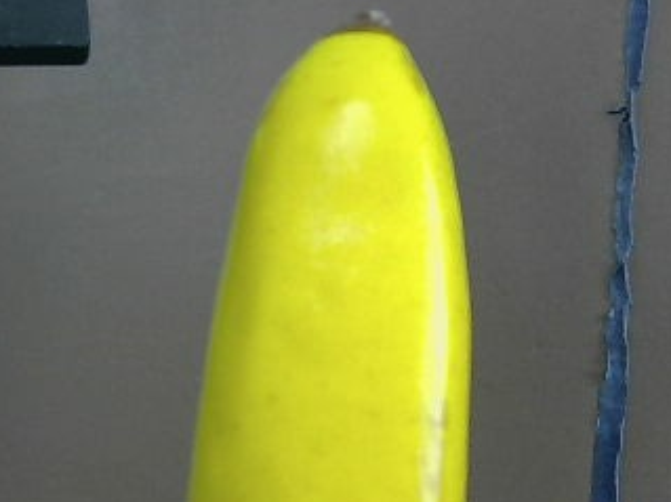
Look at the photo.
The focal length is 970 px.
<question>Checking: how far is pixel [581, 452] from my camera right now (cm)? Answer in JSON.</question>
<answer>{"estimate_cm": 36.3}</answer>
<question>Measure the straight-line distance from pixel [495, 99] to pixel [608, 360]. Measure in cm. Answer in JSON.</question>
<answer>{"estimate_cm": 11.7}</answer>
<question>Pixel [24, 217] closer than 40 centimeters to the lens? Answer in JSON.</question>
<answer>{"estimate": false}</answer>
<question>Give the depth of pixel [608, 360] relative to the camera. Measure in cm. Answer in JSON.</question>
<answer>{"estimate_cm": 36.8}</answer>
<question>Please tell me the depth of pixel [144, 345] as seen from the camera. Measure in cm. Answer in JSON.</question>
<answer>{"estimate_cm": 46.2}</answer>
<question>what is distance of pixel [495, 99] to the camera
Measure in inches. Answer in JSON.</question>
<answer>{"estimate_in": 16.3}</answer>
